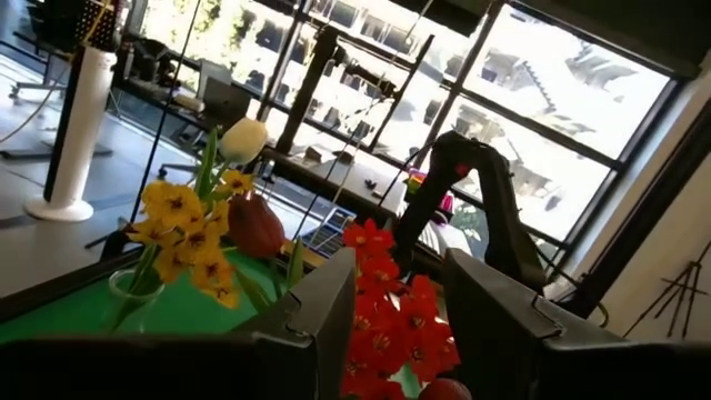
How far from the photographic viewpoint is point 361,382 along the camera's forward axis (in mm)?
217

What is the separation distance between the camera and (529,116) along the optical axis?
10.653ft

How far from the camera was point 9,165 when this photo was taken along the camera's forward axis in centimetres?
232.0

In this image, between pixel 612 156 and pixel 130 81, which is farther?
pixel 612 156

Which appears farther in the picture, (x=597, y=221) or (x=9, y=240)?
(x=597, y=221)

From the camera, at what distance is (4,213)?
74.93 inches

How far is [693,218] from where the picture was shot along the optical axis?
112.16 inches

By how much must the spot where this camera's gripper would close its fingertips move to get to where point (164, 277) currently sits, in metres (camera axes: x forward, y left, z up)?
(0.177, 0.166, -0.040)

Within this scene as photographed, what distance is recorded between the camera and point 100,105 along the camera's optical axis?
1954 millimetres

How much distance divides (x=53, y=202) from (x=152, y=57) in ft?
3.63

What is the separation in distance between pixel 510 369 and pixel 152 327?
55.9 centimetres

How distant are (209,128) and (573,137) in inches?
118.40

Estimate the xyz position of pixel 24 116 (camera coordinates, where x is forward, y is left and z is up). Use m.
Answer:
(2.958, 2.774, 0.725)

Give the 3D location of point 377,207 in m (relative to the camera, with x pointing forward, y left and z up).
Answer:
(1.049, -0.052, -0.011)

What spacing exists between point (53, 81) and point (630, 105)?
5.37 meters

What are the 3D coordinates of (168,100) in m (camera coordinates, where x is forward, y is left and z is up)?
(2.136, 1.141, 0.615)

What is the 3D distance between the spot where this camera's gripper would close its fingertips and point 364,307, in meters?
0.14

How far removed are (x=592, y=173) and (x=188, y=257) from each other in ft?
12.25

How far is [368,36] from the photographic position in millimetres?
3328

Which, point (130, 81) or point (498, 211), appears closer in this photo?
point (498, 211)

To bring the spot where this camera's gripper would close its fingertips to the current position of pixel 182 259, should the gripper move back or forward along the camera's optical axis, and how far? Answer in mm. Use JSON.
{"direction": "forward", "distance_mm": 169}

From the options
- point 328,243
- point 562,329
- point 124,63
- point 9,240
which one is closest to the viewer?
point 562,329

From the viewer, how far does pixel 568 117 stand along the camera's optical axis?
3.17 m

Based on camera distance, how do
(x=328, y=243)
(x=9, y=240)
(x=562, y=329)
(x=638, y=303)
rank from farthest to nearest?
(x=638, y=303)
(x=9, y=240)
(x=328, y=243)
(x=562, y=329)

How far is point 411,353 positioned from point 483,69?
3.48m

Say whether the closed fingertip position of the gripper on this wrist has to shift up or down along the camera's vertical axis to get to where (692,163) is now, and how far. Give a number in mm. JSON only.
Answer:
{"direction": "up", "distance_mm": 84}

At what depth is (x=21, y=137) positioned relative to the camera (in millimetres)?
2660
